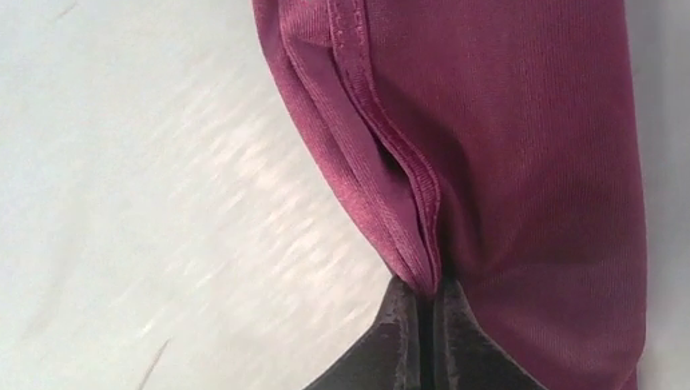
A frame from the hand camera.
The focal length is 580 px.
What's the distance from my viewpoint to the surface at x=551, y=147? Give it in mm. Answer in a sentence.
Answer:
Looking through the camera, the surface at x=551, y=147 is about 129 millimeters away.
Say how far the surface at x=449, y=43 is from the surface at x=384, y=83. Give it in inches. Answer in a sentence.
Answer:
Going straight from the surface at x=449, y=43 to the surface at x=384, y=83 covers 0.7 inches.
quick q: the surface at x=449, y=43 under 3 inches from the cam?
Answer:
no
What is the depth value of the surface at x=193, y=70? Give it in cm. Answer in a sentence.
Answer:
Relative to the camera, the surface at x=193, y=70 sits at a depth of 16.1 centimeters.
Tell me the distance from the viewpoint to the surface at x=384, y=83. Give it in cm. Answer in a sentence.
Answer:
Measured from the camera, the surface at x=384, y=83 is 13.0 centimeters away.
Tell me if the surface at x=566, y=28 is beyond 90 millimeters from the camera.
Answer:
yes
